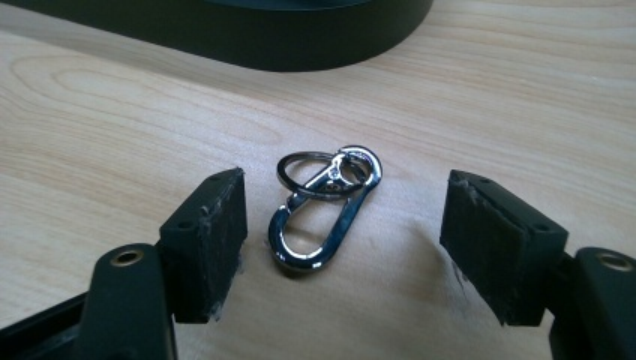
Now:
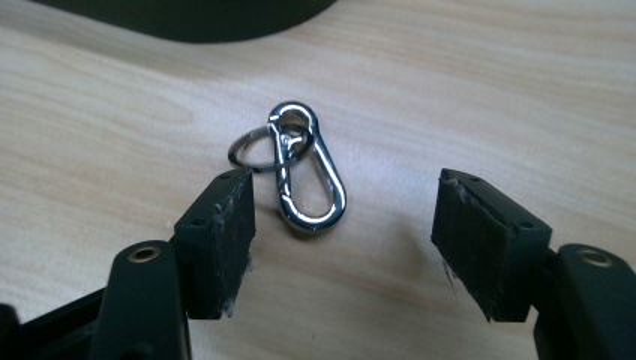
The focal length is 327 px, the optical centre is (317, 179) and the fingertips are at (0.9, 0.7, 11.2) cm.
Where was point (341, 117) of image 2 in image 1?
[422, 138]
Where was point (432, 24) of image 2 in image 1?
[504, 55]
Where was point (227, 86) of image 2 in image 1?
[314, 110]
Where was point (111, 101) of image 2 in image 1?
[202, 123]
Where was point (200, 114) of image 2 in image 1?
[288, 135]
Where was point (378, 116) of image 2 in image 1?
[464, 139]
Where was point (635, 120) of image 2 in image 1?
out of view
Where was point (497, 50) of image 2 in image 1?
[571, 78]
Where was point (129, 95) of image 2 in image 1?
[220, 118]
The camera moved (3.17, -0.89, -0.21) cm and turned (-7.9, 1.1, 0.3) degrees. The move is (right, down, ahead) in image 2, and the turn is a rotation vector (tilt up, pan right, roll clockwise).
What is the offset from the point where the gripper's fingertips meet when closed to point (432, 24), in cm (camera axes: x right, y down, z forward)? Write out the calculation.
In image 1: (504, 55)
Lens distortion: small
Without the rotation = (504, 55) rotated by (7.9, -1.1, -0.3) degrees = (507, 1)
Shift in x = 507 - 432 = 75 px
Pixels from centre = 507 - 317 = 190 px
Depth = (focal length * move right - pixels from centre * move ahead) / shift = (327 * 3.17 - 190 * (-0.21)) / 75 = (1036.59 - (-39.9)) / 75 = 1076.49 / 75 = 14.4 cm
Right of the camera = (x - centre x) * depth / focal length = (432 - 317) * 14.4 / 327 = 5.1 cm
Down from the camera = (y - centre y) * depth / focal length = (24 - 179) * 14.4 / 327 = -6.8 cm
Offset = (right, down, depth) - fingertips = (5.1, -6.8, 14.4) - (0.9, 0.7, 11.2) = (4.2, -7.5, 3.2) cm
Between the fingers? no
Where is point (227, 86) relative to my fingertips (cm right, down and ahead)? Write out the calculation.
In image 1: (314, 110)
Lens distortion: small
Without the rotation = (314, 110) rotated by (7.9, -1.1, -0.3) degrees = (307, 61)
Shift in x = 307 - 227 = 80 px
Pixels from centre = 307 - 317 = -10 px
Depth = (focal length * move right - pixels from centre * move ahead) / shift = (327 * 3.17 - (-10) * (-0.21)) / 80 = (1036.59 - 2.1) / 80 = 1034.49 / 80 = 12.9 cm
Right of the camera = (x - centre x) * depth / focal length = (227 - 317) * 12.9 / 327 = -3.6 cm
Down from the camera = (y - centre y) * depth / focal length = (86 - 179) * 12.9 / 327 = -3.7 cm
Offset = (right, down, depth) - fingertips = (-3.6, -3.7, 12.9) - (0.9, 0.7, 11.2) = (-4.5, -4.4, 1.7) cm
Between the fingers? no
